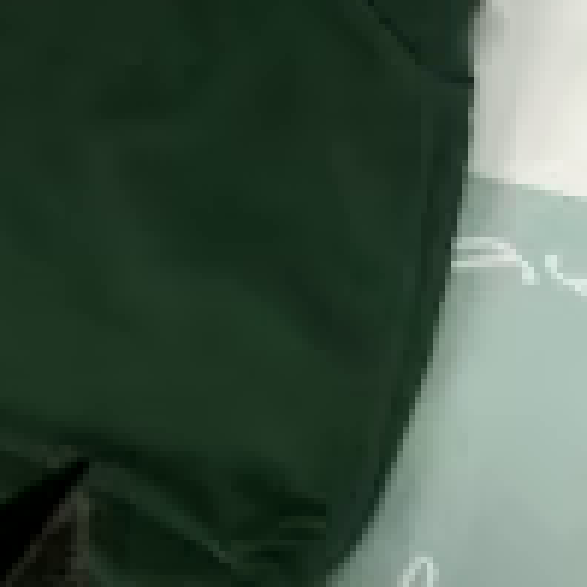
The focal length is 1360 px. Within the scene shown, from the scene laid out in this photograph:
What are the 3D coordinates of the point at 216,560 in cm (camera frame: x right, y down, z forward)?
(-2.1, 7.3, 37.6)

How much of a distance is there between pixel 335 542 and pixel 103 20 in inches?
5.73

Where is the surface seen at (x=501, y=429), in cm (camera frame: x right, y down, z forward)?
(4.8, 3.2, 31.6)

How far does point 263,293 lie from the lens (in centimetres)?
33.2

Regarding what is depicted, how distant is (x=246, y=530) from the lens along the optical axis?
0.368 meters

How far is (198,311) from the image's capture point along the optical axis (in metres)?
0.346

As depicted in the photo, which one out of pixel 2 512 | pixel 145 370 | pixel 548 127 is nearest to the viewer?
pixel 2 512

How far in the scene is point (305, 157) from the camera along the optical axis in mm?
304

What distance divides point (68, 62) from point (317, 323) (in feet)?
0.286

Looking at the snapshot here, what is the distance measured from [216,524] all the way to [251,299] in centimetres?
7.4

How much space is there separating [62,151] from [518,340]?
0.126 m

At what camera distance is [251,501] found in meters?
0.365

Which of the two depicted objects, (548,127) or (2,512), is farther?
(548,127)

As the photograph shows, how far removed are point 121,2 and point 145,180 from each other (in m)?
0.046

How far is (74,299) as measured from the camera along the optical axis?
0.369 meters

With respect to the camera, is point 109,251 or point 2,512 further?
point 109,251

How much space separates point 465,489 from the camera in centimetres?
33.0

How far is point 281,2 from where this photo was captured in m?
0.287

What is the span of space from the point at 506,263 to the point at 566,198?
2.2cm

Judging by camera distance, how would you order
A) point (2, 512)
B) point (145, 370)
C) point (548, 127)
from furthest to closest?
point (145, 370), point (548, 127), point (2, 512)

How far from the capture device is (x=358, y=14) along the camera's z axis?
0.278 m

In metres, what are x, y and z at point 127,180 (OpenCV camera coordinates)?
(-0.041, -0.028, 0.337)

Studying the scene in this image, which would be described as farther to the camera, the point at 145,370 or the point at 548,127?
the point at 145,370
